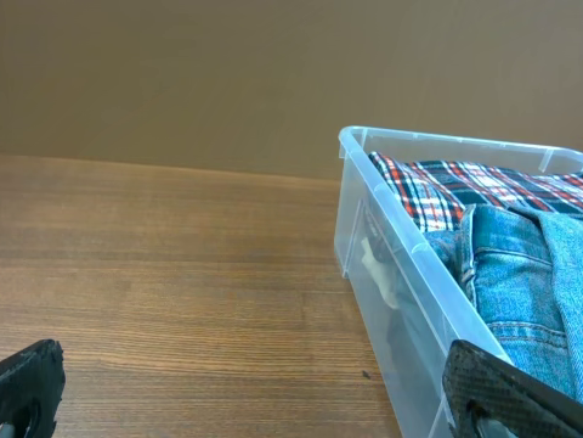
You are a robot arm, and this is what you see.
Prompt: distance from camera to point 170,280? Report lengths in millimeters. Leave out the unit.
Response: 374

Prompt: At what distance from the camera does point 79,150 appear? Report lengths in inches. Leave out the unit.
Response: 22.5

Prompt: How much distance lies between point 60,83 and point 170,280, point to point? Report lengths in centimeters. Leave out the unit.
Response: 35.4

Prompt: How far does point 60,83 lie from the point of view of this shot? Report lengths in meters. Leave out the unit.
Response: 0.520

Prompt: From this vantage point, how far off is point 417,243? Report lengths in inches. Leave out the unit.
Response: 9.3

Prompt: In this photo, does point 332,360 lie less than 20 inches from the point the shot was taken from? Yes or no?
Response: yes

